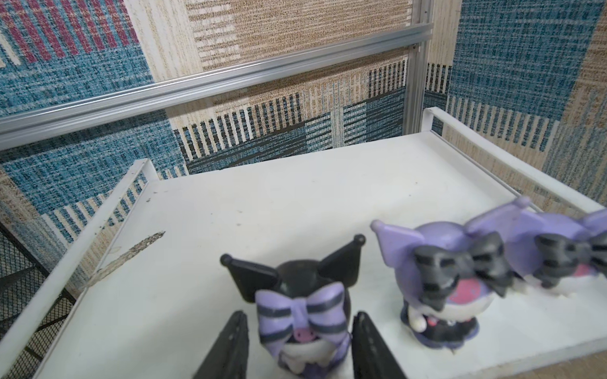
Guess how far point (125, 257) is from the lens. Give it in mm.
185 mm
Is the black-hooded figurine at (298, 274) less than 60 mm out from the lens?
nope
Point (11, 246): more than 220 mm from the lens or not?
yep
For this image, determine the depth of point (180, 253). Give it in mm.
182 mm
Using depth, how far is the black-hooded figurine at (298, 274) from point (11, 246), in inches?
18.9 in
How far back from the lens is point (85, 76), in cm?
35.8 cm
